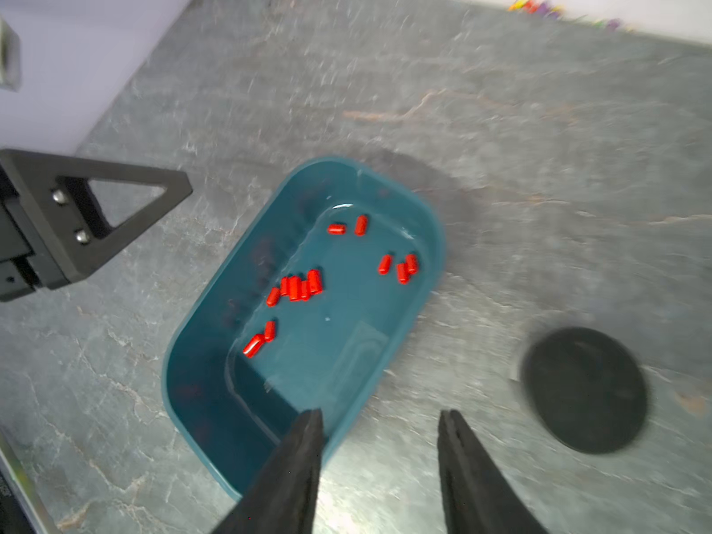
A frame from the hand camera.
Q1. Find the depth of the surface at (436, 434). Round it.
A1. ~24 cm.

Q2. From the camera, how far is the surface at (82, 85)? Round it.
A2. ~49 cm.

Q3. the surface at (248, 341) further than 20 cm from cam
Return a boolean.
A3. True

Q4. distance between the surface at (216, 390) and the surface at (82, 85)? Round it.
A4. ~51 cm.

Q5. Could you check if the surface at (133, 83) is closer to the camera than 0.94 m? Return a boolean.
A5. True

